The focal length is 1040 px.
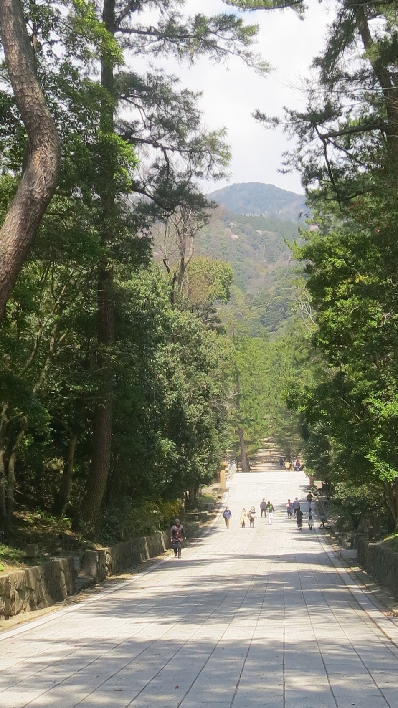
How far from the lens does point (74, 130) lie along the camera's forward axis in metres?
18.0

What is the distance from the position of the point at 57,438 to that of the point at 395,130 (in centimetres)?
1170

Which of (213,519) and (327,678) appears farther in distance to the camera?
(213,519)

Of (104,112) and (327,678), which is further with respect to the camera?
(104,112)

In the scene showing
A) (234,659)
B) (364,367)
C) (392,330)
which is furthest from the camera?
(364,367)

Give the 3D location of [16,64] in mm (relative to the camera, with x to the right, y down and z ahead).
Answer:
(-2559, -4075, 15407)

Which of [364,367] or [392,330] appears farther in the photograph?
[364,367]

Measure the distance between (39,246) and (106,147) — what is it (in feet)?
8.85

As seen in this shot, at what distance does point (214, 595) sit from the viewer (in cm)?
1922

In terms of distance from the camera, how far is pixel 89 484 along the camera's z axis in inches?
1009

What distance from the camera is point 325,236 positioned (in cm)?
2632

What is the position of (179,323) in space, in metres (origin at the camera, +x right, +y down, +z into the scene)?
(-0.67, -1.08, 38.58)

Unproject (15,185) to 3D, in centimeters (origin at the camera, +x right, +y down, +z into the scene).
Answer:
(-301, -277, 1786)

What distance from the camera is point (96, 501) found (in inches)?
1001

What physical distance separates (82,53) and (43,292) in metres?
4.94

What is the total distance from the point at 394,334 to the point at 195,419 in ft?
75.7

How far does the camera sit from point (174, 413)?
118 feet

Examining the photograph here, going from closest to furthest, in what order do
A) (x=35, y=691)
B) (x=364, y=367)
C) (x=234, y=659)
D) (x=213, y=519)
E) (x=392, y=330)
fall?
(x=35, y=691), (x=234, y=659), (x=392, y=330), (x=364, y=367), (x=213, y=519)

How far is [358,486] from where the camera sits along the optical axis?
92.1 ft

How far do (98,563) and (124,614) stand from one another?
7673 millimetres

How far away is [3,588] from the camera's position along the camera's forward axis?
14991 millimetres

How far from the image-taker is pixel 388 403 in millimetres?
18408

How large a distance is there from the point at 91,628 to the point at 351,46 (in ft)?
34.3
